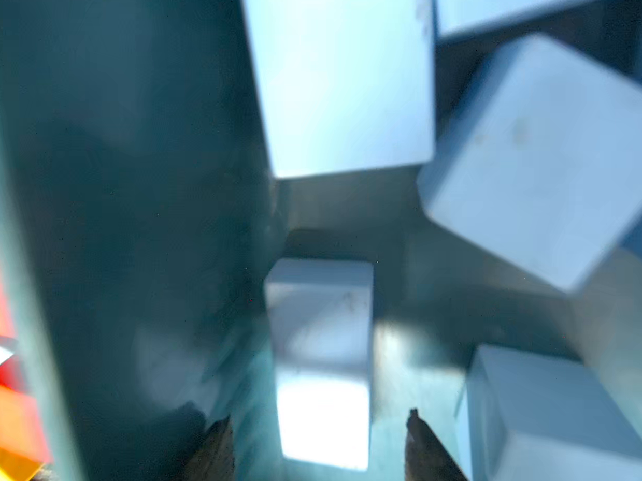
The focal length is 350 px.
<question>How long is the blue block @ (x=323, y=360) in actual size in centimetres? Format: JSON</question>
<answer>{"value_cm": 6}</answer>
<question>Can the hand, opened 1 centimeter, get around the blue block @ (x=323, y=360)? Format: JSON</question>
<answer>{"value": false}</answer>
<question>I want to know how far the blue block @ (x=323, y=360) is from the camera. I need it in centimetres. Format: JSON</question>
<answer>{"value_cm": 10}</answer>
